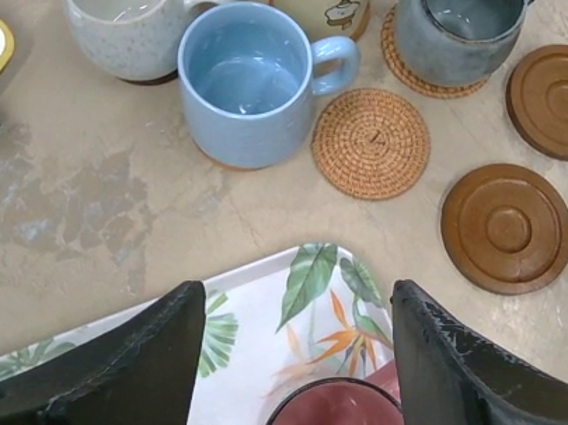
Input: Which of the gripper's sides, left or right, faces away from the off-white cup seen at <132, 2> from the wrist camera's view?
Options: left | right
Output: right
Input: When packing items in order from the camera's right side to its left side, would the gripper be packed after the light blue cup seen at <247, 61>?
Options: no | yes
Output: no
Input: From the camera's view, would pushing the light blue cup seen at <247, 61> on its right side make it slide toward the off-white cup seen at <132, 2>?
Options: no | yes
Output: yes
